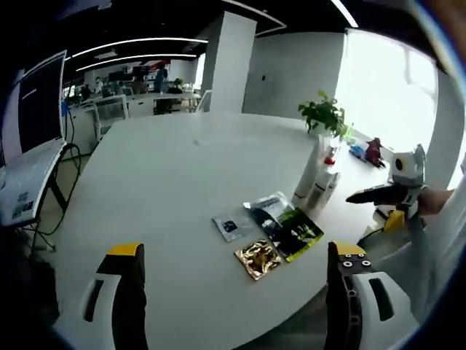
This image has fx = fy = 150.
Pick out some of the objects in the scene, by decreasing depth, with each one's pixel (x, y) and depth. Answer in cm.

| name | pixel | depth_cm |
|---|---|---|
| white office chair | [204, 104] | 188.3 |
| green potted plant | [324, 116] | 88.2 |
| white bottle | [320, 187] | 29.0 |
| white bottle | [313, 165] | 28.9 |
| small silver packet | [234, 224] | 28.8 |
| gold foil packet | [259, 258] | 23.0 |

